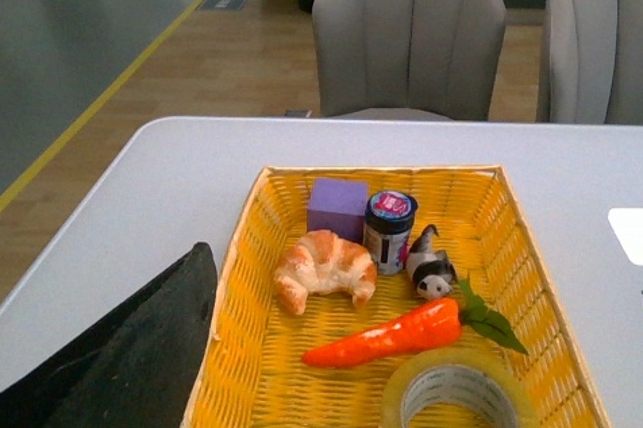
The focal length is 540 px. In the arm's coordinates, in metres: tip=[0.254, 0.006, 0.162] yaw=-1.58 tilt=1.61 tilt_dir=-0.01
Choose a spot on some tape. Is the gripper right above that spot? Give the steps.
Tape: at (459, 411)
Spot straight below the gripper: below the picture
Offset right in the picture ≈ 0.067 m
Offset up in the picture ≈ 0.202 m
Picture right, in the arm's axes = (cos(yaw), sin(yaw)) = (cos(-1.58), sin(-1.58)) = (-0.009, -1.000)
Picture up, in the arm's axes = (-sin(yaw), cos(yaw)) = (1.000, -0.009)
Move = offset right × picture right + offset up × picture up = 0.067 × (-0.009, -1.000) + 0.202 × (1.000, -0.009) = (0.201, -0.069) m
New position = tip + move = (0.254, 0.006) + (0.201, -0.069) = (0.455, -0.063) m
Length of the move = √(0.201² + (-0.069)²) = 0.213 m
Lined up (within 0.02 m)? 0.213 ≥ 0.02, so no
